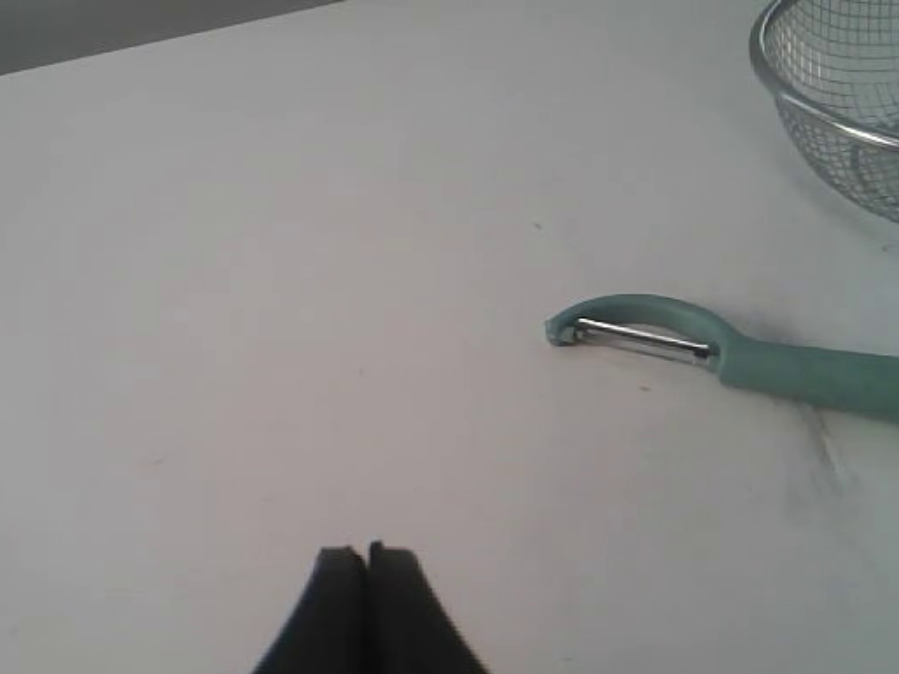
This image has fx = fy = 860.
The forward distance from the fingertips along the gripper's axis to the peeler at (749, 356) is 18 cm.
To grasp the peeler at (749, 356), the jaws have to slide right.
